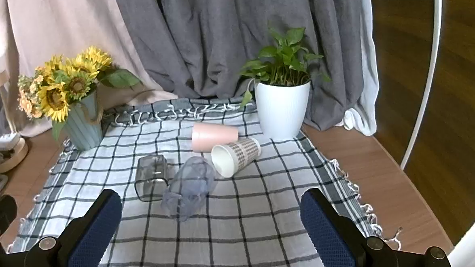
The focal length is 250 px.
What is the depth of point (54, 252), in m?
0.066
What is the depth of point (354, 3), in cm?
46.8
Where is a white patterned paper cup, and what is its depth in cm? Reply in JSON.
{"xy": [234, 156], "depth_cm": 49.0}
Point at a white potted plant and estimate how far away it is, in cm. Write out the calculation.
Pixel: (279, 72)
Edges: (242, 69), (309, 90)
Apparent size = sqrt((309 - 242)^2 + (90 - 69)^2) = 70 px
Real size ≈ 16.6 cm
Depth = focal length * real size / apparent size = 250 * 16.6 / 70 = 59.3 cm
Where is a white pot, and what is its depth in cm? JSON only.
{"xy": [279, 105], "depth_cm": 55.5}
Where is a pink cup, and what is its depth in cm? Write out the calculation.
Pixel: (207, 134)
Edges: (191, 137), (238, 137)
Apparent size = 238 - 191 = 47 px
Real size ≈ 10.5 cm
Depth = focal length * real size / apparent size = 250 * 10.5 / 47 = 55.9 cm
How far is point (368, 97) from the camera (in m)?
0.565
